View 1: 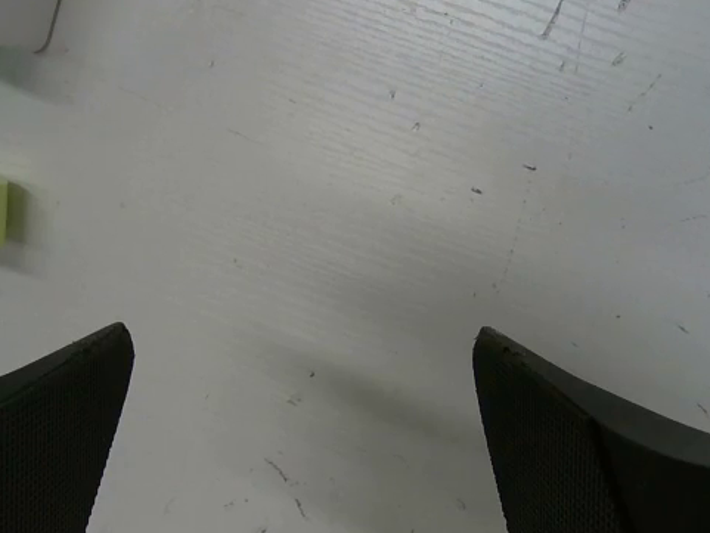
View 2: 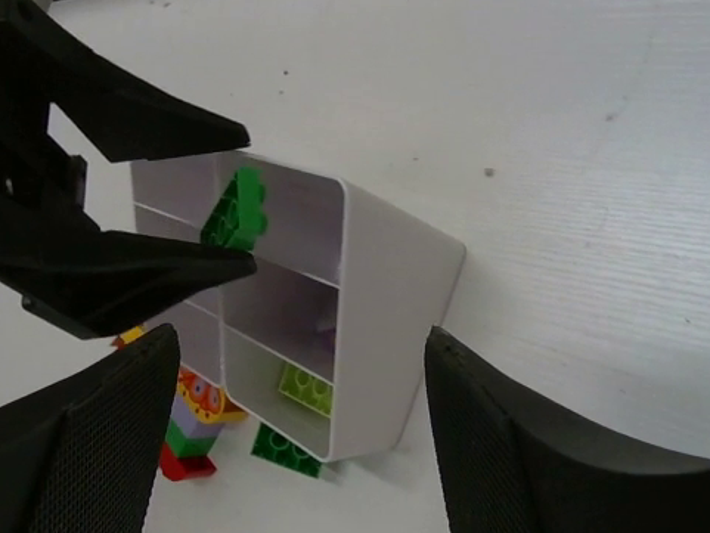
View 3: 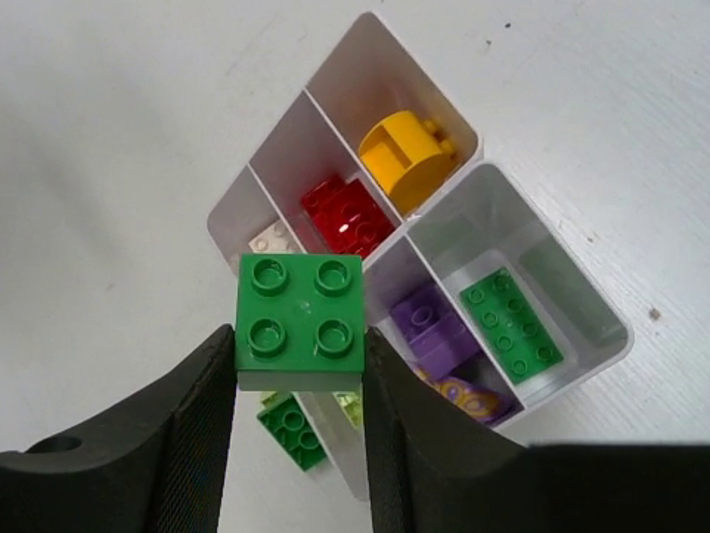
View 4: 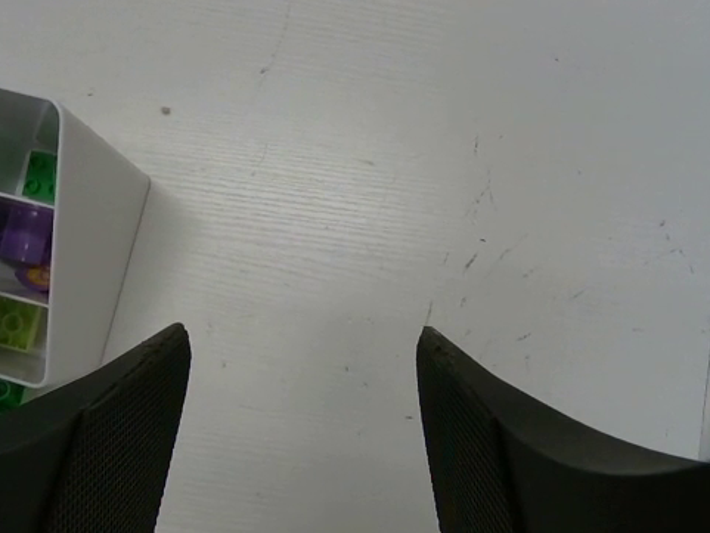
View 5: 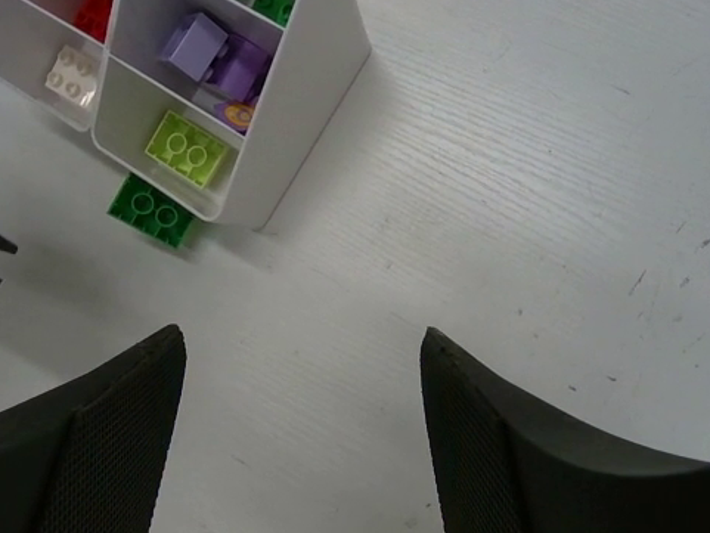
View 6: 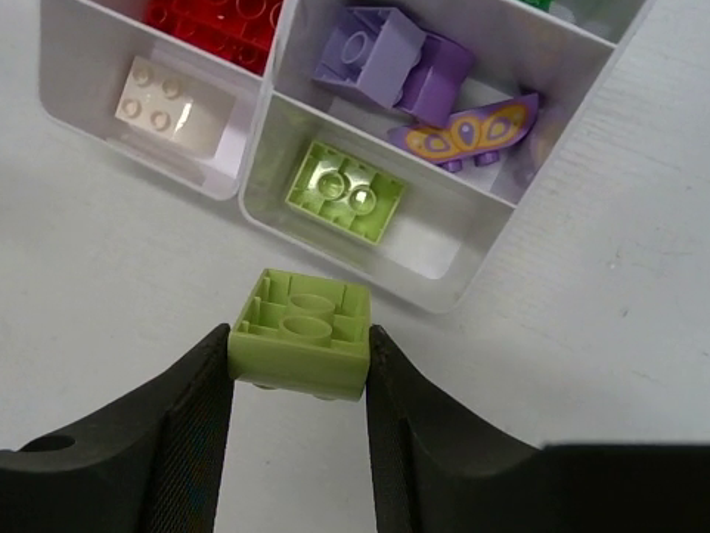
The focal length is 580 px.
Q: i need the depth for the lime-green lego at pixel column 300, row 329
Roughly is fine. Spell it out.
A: One hundred forty millimetres
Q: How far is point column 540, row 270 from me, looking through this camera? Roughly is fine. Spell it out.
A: Two hundred eighty-five millimetres
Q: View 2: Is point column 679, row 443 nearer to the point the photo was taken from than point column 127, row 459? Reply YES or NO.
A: NO
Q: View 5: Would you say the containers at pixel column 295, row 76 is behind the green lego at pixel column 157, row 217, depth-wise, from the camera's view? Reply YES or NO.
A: NO
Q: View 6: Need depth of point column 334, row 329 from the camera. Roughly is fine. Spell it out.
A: One hundred forty-four millimetres
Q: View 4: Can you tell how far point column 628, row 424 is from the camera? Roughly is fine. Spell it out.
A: Three hundred eighty-six millimetres
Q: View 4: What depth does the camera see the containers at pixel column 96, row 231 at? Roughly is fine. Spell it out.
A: Three hundred twenty-four millimetres
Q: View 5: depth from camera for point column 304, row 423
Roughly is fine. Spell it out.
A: Three hundred sixty-five millimetres
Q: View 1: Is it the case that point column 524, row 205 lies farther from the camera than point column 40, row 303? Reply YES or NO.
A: NO
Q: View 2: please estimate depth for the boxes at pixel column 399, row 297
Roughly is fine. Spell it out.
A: Three hundred eighteen millimetres
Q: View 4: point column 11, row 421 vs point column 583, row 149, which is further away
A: Point column 583, row 149
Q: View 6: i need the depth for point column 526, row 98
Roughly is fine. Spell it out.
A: Two hundred forty-three millimetres
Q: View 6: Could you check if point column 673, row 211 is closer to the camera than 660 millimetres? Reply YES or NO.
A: YES
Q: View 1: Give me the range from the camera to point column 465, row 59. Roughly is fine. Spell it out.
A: Two hundred twenty-nine millimetres
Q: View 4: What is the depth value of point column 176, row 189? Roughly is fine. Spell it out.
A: Three hundred ninety-four millimetres
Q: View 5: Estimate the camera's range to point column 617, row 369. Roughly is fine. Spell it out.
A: Three hundred thirty-three millimetres
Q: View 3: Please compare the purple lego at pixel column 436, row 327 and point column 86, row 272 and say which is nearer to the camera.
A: The purple lego at pixel column 436, row 327
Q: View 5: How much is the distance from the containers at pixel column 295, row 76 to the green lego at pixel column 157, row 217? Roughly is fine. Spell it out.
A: One hundred thirty-one millimetres
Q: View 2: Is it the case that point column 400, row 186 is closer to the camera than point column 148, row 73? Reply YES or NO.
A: YES
